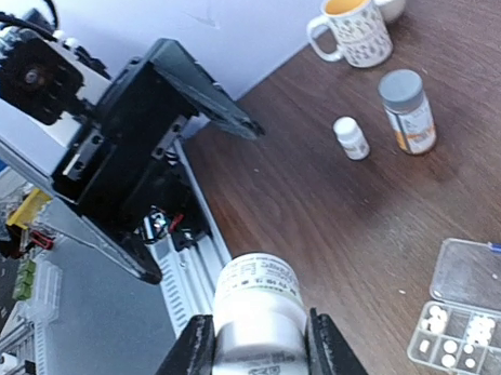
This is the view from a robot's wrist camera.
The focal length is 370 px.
Suppose the photo fades out column by column, beginning on the left. Is the small white bottle at column 350, row 137 gone before the middle of the picture?
No.
Ignoring the half of the frame that the small white bottle at column 350, row 137 is in, which half remains to look at, left or right?
Left.
